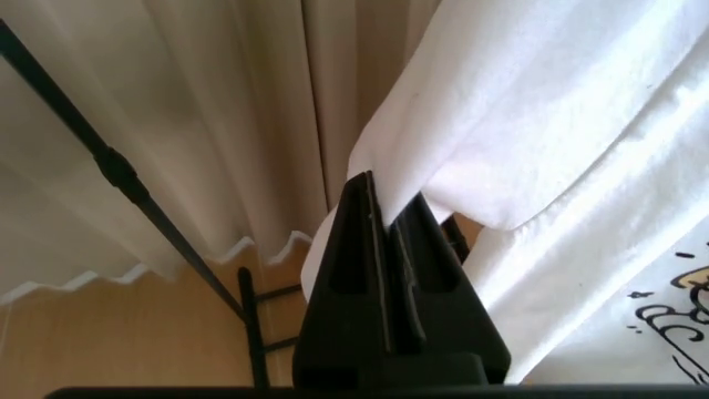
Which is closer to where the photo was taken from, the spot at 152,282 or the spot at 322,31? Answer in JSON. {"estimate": "spot at 322,31"}
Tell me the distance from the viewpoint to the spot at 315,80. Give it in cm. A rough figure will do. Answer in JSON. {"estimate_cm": 72}
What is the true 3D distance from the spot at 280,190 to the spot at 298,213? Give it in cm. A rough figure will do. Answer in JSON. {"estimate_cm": 14}
